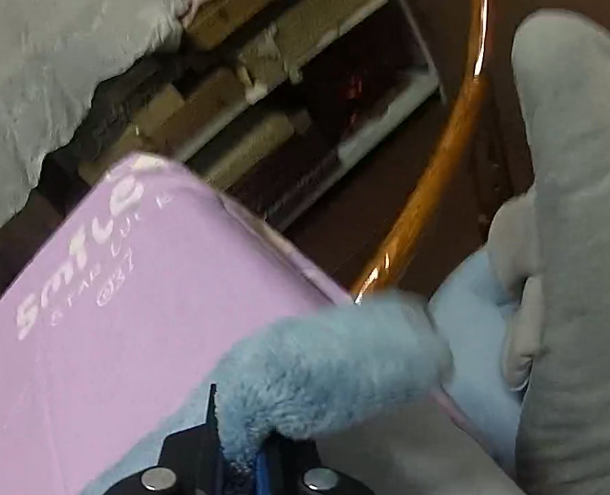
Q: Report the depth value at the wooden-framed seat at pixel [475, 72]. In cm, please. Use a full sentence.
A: Looking through the camera, the wooden-framed seat at pixel [475, 72] is about 37.4 cm away.
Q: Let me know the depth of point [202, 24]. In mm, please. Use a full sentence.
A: Point [202, 24] sits 918 mm from the camera.
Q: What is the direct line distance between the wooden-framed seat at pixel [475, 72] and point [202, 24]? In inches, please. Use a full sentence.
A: The distance from the wooden-framed seat at pixel [475, 72] to point [202, 24] is 30.7 in.
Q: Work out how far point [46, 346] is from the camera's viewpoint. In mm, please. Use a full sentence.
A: Looking through the camera, point [46, 346] is about 356 mm away.
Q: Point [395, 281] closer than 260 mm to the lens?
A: Nope.
